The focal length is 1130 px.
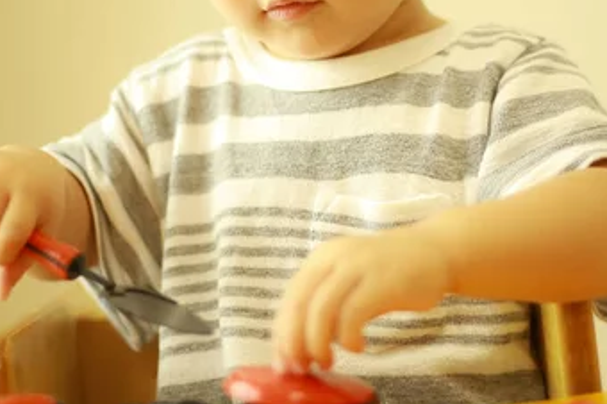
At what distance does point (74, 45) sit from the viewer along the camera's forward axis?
1.27 metres

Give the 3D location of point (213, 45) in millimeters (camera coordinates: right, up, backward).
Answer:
(-72, 125, -900)

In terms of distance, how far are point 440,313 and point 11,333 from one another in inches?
11.0

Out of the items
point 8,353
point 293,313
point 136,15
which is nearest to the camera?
point 293,313

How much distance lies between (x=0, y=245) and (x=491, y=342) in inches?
12.7

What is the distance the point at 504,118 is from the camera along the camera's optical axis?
2.45 feet

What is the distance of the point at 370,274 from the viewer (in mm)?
502

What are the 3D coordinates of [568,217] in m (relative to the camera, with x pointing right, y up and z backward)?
(0.14, -0.01, -0.58)

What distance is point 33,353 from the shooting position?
769 millimetres

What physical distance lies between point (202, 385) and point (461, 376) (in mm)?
191

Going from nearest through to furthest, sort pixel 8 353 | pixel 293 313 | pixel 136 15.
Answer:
1. pixel 293 313
2. pixel 8 353
3. pixel 136 15

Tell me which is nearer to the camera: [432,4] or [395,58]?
[395,58]

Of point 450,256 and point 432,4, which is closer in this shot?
point 450,256

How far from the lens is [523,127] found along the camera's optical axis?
2.38 feet

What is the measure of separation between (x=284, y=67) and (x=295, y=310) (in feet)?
1.24

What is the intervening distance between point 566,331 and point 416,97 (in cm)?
21

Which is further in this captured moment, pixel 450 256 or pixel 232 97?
pixel 232 97

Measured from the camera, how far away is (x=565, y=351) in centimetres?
68

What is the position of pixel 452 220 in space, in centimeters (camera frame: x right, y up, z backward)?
(7, -1, -55)

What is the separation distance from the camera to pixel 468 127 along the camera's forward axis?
30.5 inches

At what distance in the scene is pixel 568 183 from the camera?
1.95ft

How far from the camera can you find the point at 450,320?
2.50 ft
